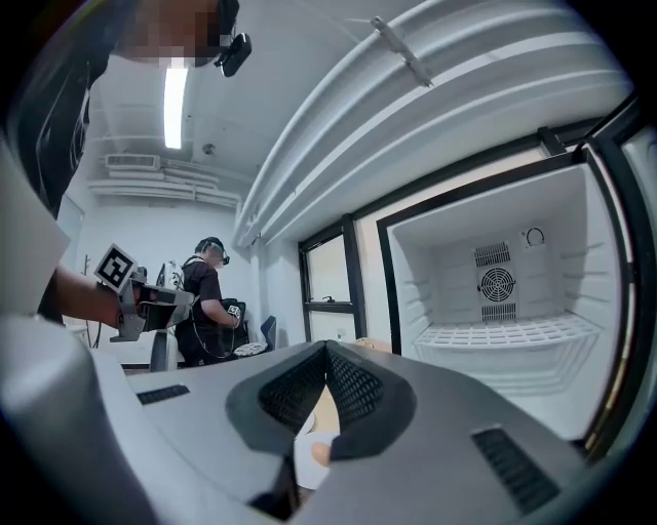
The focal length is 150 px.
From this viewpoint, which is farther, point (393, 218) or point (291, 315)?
point (291, 315)

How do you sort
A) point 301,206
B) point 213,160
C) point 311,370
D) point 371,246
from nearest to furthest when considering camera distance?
point 311,370
point 371,246
point 301,206
point 213,160

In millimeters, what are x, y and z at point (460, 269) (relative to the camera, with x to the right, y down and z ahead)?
(347, 12, 335)

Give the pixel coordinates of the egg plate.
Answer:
(311,457)

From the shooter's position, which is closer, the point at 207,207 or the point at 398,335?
the point at 398,335

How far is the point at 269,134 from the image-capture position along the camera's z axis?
5.352ft

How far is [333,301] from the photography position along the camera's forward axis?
5.399 ft

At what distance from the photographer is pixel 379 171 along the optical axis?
889 millimetres

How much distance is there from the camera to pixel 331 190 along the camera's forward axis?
124.5 centimetres

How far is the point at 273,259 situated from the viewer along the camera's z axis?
7.049ft

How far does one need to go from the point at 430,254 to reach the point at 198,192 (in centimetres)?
283.2

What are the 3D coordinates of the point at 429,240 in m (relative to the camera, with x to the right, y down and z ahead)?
(0.249, -0.059, 0.340)

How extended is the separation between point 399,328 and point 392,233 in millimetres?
183

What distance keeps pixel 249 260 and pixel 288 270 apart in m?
0.930

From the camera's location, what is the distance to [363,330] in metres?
1.277

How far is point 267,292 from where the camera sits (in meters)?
2.339

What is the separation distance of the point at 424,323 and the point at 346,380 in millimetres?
337

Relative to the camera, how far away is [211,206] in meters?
2.110
